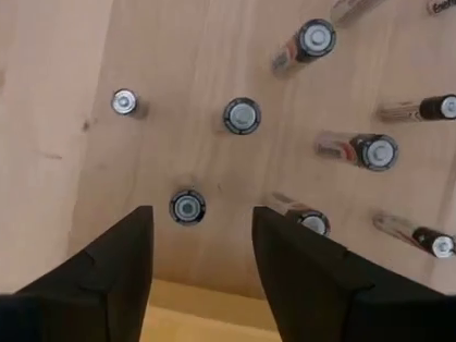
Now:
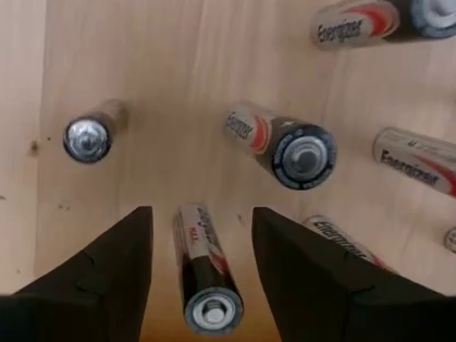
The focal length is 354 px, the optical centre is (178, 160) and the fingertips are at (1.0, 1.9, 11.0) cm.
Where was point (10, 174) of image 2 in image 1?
[68, 142]
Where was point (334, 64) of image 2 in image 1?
[286, 88]
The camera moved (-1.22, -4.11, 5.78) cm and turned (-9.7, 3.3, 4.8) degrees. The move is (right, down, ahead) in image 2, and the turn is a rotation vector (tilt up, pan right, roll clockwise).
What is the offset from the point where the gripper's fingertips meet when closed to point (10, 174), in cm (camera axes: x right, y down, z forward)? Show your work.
Same point in image 1: (68, 142)
Lens distortion: small
Corrected for the turn = (68, 142) rotated by (9.7, -3.3, -4.8) degrees = (39, 91)
Parallax in y = 91 - 174 = -83 px
Pixels from centre = 91 - 160 = -69 px
Depth = (focal length · move down - pixels from centre · move ahead) / parallax = (354 · (-4.11) - (-69) · 5.78) / (-83) = (-1454.94 - (-398.82)) / (-83) = -1056.12 / (-83) = 12.7 cm
Right of the camera = (x - centre x) · depth / focal length = (10 - 178) · 12.7 / 354 = -6.0 cm
Down from the camera = (y - centre y) · depth / focal length = (174 - 160) · 12.7 / 354 = 0.5 cm
Offset = (right, down, depth) - fingertips = (-6.0, 0.5, 12.7) - (1.0, 1.9, 11.0) = (-7.0, -1.4, 1.7) cm
Would the fingertips close on that exact spot? no
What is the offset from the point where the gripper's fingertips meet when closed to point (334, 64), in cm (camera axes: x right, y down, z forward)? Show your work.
Same point in image 1: (286, 88)
Lens distortion: small
Corrected for the turn = (286, 88) rotated by (9.7, -3.3, -4.8) degrees = (260, 16)
Parallax in x = 260 - 334 = -74 px
Pixels from centre = 260 - 178 = 82 px
Depth = (focal length · move right - pixels from centre · move ahead) / parallax = (354 · (-1.22) - 82 · 5.78) / (-74) = (-431.88 - 473.96) / (-74) = -905.84 / (-74) = 12.2 cm
Right of the camera = (x - centre x) · depth / focal length = (334 - 178) · 12.2 / 354 = 5.4 cm
Down from the camera = (y - centre y) · depth / focal length = (64 - 160) · 12.2 / 354 = -3.3 cm
Offset = (right, down, depth) - fingertips = (5.4, -3.3, 12.2) - (1.0, 1.9, 11.0) = (4.4, -5.2, 1.2) cm
Would the fingertips close on that exact spot? no
